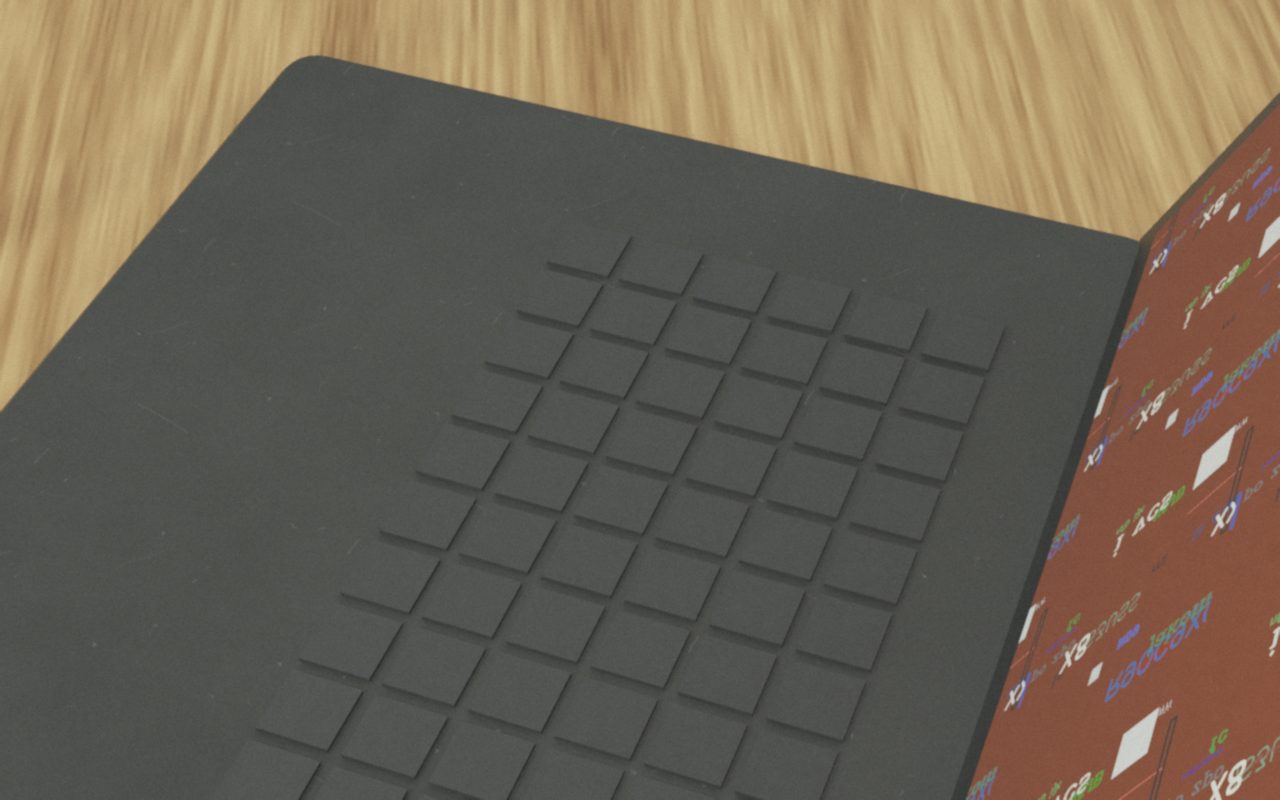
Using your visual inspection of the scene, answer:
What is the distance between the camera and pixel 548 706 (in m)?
0.45

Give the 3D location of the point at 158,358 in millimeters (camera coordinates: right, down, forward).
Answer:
(-113, -10, 530)

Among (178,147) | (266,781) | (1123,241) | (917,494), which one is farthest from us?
(178,147)

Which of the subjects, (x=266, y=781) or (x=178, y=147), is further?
(x=178, y=147)

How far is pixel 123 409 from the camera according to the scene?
51.8 cm

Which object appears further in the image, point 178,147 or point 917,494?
point 178,147

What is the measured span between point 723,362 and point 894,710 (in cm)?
10.6

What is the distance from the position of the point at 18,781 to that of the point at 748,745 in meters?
0.14

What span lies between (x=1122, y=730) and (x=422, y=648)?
156 mm

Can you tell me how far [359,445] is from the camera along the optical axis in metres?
0.51

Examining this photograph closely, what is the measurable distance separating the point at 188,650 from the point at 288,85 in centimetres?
19.5

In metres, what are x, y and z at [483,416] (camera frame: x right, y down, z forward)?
(-0.036, 0.004, 0.513)

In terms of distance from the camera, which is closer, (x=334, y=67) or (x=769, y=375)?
(x=769, y=375)

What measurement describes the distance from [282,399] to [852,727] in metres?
0.16

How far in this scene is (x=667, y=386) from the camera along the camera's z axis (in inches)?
20.47

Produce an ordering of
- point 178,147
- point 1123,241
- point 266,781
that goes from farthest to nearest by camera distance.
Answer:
point 178,147 → point 1123,241 → point 266,781

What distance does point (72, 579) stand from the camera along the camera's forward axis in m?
0.48

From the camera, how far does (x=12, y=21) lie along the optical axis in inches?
25.58

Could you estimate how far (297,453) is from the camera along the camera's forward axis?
50.7 centimetres

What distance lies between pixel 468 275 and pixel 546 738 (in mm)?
142

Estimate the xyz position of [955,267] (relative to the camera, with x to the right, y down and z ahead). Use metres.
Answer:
(0.077, -0.032, 0.550)

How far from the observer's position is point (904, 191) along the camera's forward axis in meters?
0.57

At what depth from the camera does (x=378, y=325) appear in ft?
1.76
